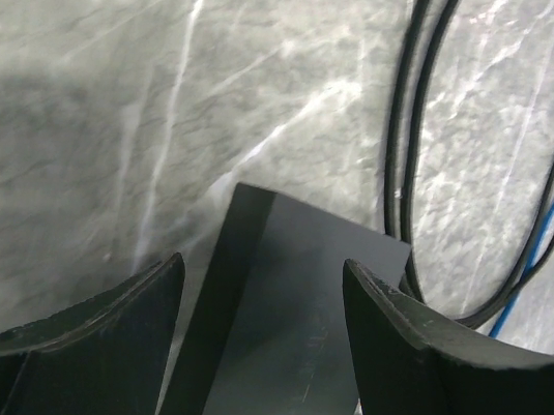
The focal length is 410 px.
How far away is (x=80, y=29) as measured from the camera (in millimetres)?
119

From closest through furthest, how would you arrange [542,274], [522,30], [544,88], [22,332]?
[22,332]
[522,30]
[544,88]
[542,274]

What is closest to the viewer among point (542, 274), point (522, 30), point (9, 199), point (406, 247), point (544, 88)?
point (9, 199)

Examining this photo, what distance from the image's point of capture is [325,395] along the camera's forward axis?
0.185 meters

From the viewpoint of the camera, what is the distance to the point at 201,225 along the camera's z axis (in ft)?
0.514

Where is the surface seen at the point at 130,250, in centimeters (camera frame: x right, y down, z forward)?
(-5.1, 1.5, 14.1)

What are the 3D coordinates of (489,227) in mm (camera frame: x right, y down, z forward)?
(173, 16, 327)

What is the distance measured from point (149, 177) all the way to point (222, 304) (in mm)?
53

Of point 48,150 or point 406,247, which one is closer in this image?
point 48,150

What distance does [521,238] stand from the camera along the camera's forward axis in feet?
1.249

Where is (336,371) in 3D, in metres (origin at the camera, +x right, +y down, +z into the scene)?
(0.028, 0.076, 0.187)

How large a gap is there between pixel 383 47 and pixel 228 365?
0.544 feet

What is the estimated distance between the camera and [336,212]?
20.4 cm

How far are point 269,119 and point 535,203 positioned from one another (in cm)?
33.5

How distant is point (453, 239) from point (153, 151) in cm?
23.1

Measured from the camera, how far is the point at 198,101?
0.480 ft

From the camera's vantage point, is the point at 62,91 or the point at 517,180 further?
the point at 517,180

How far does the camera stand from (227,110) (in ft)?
0.507

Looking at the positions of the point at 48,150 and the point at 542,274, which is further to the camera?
the point at 542,274

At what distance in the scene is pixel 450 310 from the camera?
1.026ft

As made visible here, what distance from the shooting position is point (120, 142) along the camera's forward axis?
13.2 centimetres

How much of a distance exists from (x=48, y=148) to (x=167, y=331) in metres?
0.067

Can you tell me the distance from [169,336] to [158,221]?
40mm
